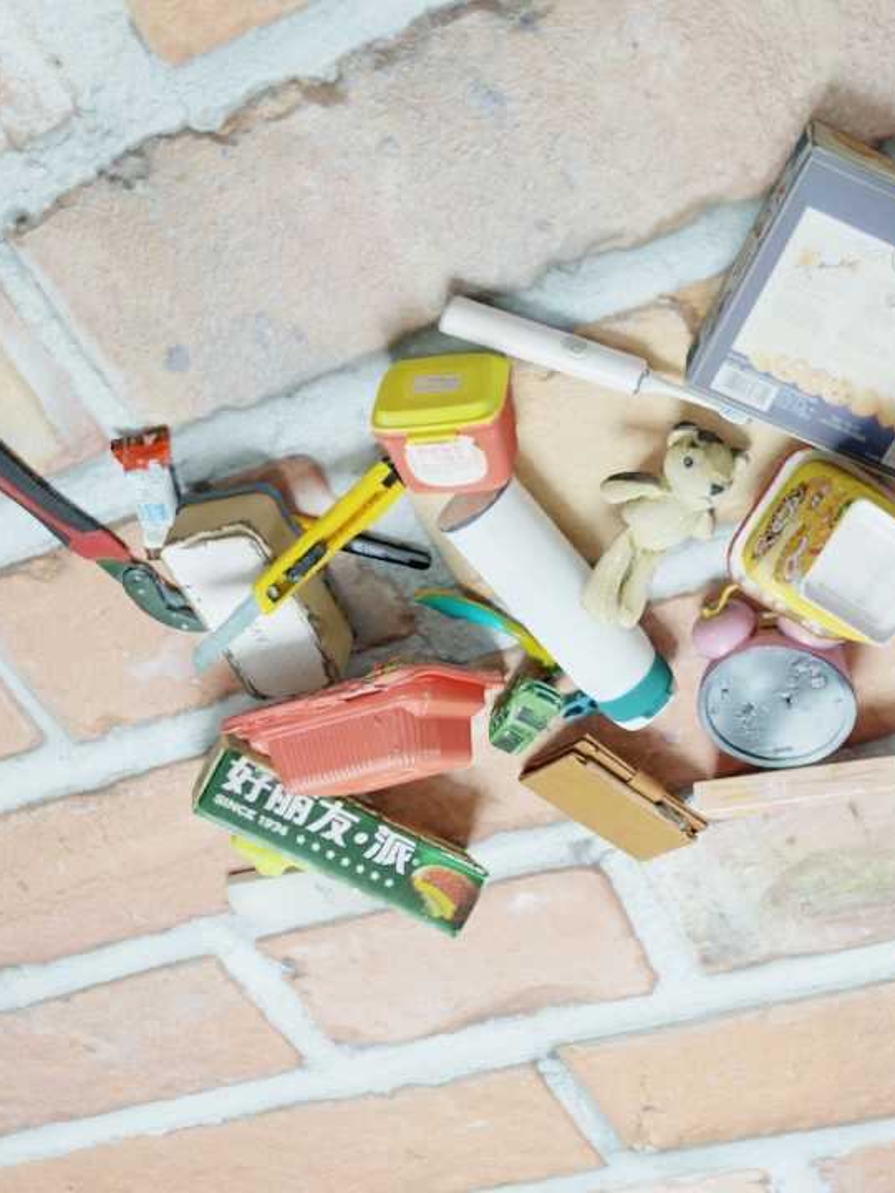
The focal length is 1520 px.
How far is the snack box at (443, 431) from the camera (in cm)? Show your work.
Edge pixels: (371, 423), (515, 423)
Real span parallel to the image plane: about 9.8 cm
Apparent span = 515 - 371 = 144 px
Distance from the camera = focal length * real span / apparent span = 1520 * 9.8 / 144 = 103.4 cm
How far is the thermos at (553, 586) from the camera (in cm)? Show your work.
Edge pixels: (468, 494), (655, 718)
Real span parallel to the image plane: about 21.5 cm
Apparent span = sqrt((655 - 468)^2 + (718 - 494)^2) = 292 px
Distance from the camera = focal length * real span / apparent span = 1520 * 21.5 / 292 = 111.9 cm
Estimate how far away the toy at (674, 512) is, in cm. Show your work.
Edge pixels: (721, 437), (582, 605)
Real span parallel to the image plane: about 15.2 cm
Apparent span = sqrt((721 - 582)^2 + (605 - 437)^2) = 218 px
Distance from the camera = focal length * real span / apparent span = 1520 * 15.2 / 218 = 106.0 cm
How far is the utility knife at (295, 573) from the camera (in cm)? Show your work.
Edge pixels: (196, 671), (400, 477)
Real span parallel to the image plane: about 20.1 cm
Apparent span = sqrt((400 - 196)^2 + (671 - 477)^2) = 282 px
Distance from the camera = focal length * real span / apparent span = 1520 * 20.1 / 282 = 108.3 cm
